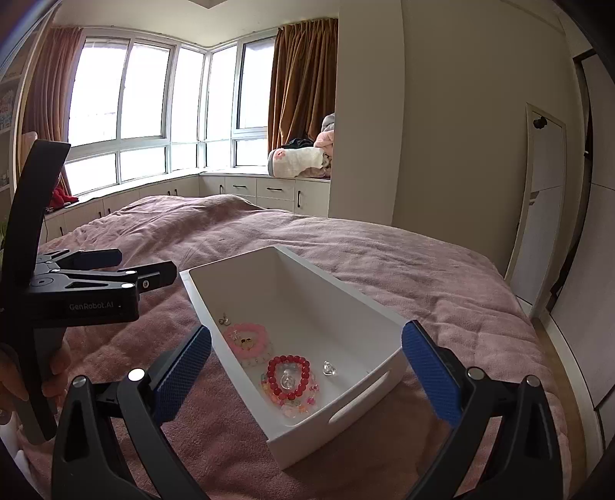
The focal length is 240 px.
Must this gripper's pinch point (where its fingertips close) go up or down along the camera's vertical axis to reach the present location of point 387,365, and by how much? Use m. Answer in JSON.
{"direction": "down", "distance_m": 0.062}

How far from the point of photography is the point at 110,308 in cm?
9.0

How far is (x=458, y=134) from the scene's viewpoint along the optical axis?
980 mm

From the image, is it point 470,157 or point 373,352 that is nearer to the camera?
point 373,352

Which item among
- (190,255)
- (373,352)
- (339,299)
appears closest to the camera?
(373,352)

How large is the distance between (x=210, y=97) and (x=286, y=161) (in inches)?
74.00

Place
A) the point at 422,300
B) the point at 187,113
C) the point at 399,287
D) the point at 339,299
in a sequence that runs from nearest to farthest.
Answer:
the point at 339,299, the point at 422,300, the point at 399,287, the point at 187,113

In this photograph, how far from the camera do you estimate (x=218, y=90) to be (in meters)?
2.301

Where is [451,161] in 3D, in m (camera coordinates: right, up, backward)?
(0.791, 0.522, -1.054)

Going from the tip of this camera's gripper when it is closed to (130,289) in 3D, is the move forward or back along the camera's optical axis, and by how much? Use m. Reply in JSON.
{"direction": "back", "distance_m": 0.033}

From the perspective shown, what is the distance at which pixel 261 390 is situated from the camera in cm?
25.5

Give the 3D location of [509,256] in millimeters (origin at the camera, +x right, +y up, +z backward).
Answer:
(1262, -2, -1081)

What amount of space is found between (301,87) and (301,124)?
1.222 feet

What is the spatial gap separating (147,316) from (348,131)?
1.250m

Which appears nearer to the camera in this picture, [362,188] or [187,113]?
[362,188]

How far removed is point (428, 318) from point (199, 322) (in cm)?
39.7

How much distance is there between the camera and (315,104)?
71.49 inches

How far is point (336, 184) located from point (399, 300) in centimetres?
102.3

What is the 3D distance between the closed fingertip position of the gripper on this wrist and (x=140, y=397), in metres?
0.096

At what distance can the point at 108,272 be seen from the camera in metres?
0.108

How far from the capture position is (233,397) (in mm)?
240

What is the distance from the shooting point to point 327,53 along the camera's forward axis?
5.242 feet

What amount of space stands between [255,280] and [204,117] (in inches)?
120.06

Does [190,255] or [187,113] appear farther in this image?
[187,113]

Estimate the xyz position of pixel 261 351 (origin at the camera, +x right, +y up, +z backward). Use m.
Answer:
(-0.065, -0.136, -0.312)

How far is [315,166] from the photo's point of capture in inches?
64.11

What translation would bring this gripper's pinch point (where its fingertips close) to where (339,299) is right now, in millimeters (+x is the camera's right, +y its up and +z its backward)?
(40, -20, -170)
